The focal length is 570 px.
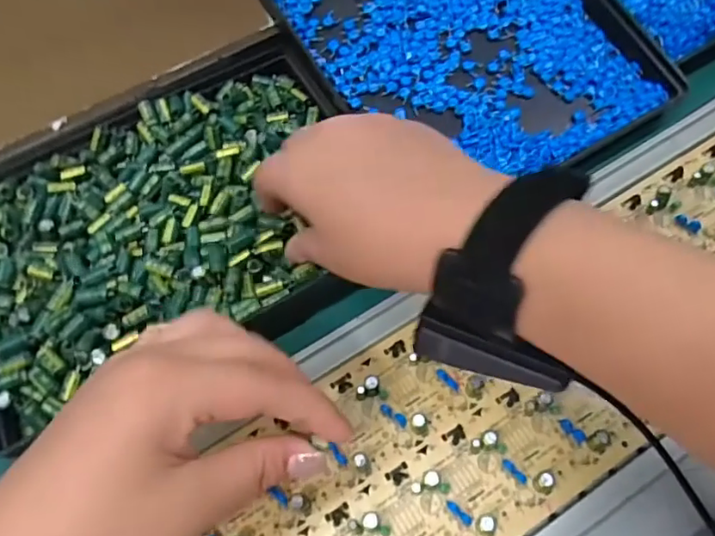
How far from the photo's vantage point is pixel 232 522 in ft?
0.94

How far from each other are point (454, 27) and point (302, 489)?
0.970 feet

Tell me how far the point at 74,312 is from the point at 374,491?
0.18 metres

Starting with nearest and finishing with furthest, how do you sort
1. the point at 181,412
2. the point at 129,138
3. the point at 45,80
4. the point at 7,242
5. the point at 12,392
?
the point at 181,412
the point at 12,392
the point at 7,242
the point at 129,138
the point at 45,80

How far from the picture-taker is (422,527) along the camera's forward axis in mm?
277

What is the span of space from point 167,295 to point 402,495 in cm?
15.7

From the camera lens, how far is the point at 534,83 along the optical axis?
0.36m

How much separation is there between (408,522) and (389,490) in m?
0.02

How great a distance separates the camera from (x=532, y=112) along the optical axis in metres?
0.35

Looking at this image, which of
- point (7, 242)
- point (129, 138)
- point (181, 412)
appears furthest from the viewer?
point (129, 138)

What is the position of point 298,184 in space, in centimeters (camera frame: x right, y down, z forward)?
(-2.6, -3.7, 25.5)

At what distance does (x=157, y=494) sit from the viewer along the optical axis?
188mm

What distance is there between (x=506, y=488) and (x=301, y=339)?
13.0 cm

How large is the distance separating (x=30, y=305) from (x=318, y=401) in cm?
16.8

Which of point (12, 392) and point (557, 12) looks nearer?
point (12, 392)

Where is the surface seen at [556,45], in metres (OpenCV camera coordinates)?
(0.131, -0.146, 0.368)

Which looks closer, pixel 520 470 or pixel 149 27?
pixel 520 470

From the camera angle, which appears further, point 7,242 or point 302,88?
point 302,88

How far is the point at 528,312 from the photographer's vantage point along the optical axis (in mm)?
201

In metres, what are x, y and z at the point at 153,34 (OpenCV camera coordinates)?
(-0.209, -0.240, 0.600)

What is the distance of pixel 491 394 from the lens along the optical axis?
0.995 feet

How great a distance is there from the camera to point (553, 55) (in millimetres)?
366

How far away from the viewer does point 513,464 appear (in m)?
0.28
